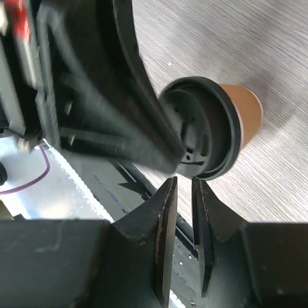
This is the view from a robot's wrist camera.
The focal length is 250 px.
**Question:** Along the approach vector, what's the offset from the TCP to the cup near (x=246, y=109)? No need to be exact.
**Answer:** about 3 inches

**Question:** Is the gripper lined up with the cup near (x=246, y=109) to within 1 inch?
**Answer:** nope

